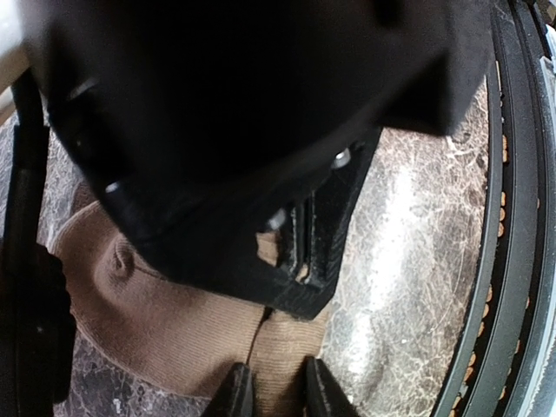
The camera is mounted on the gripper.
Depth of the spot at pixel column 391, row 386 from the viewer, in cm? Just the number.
10.5

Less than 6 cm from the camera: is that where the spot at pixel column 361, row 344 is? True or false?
false

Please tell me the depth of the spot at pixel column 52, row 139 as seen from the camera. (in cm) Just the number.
14.1

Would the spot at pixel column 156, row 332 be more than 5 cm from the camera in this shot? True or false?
true

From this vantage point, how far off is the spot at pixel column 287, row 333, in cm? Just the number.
9.5

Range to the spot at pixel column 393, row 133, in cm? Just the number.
13.3

